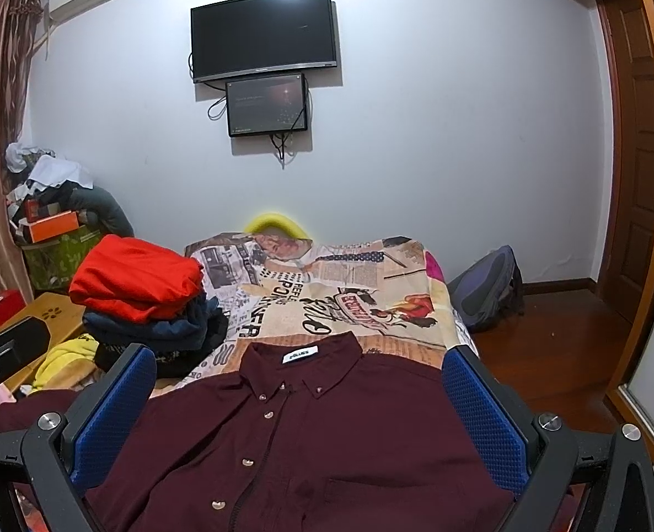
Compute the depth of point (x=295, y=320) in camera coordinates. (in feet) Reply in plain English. Estimated at 2.1 feet.
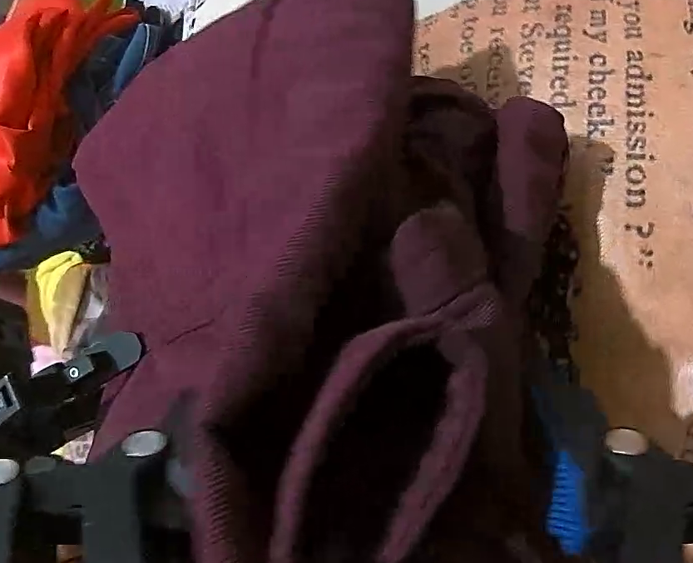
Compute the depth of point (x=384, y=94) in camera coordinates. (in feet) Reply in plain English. Estimated at 0.3 feet.
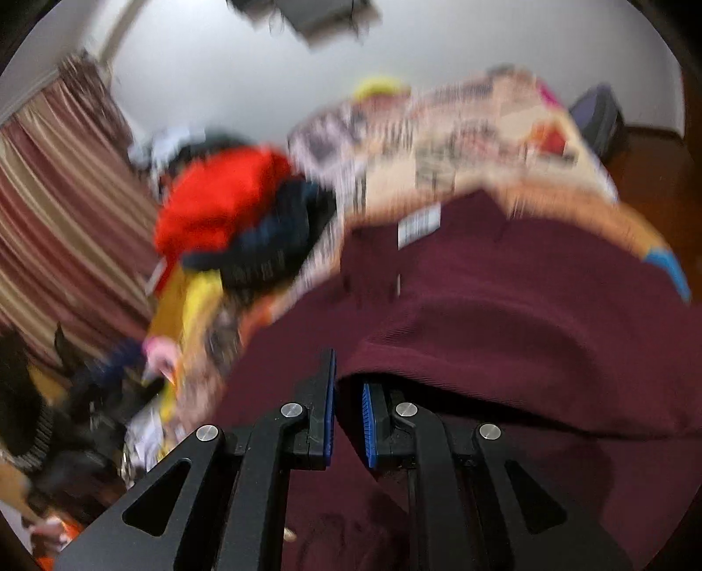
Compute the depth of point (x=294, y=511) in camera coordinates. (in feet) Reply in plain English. Estimated at 0.5 feet.
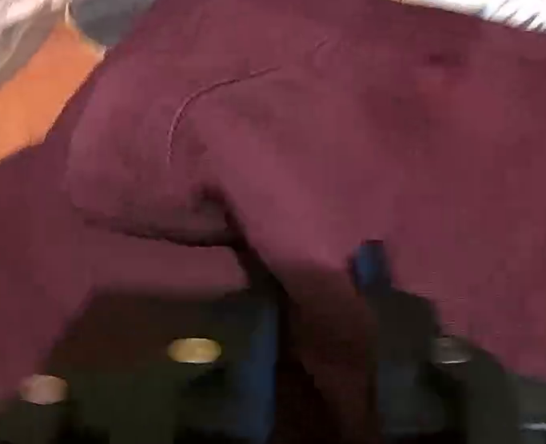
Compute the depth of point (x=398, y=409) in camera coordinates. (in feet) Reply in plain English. Estimated at 0.2 feet.
